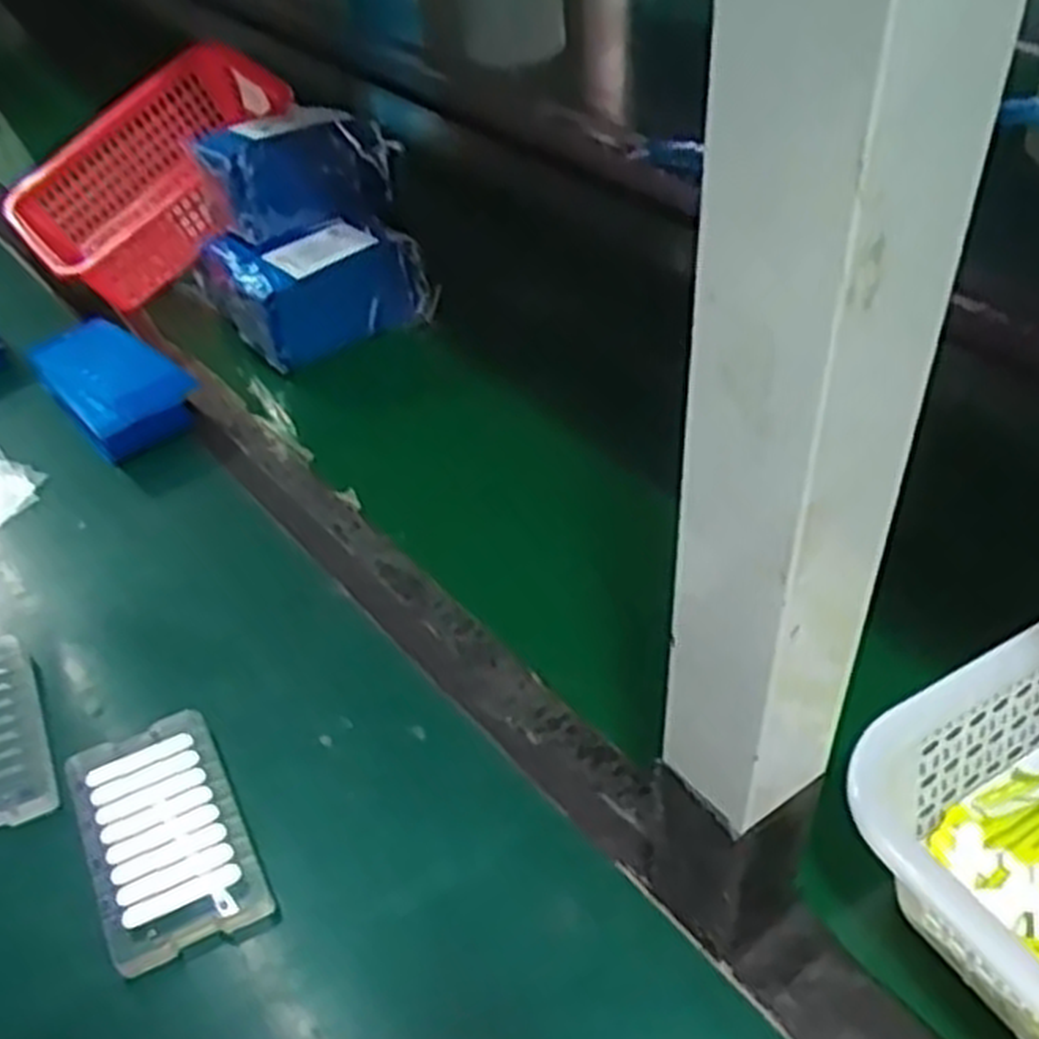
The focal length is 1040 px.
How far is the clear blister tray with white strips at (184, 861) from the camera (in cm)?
47.3
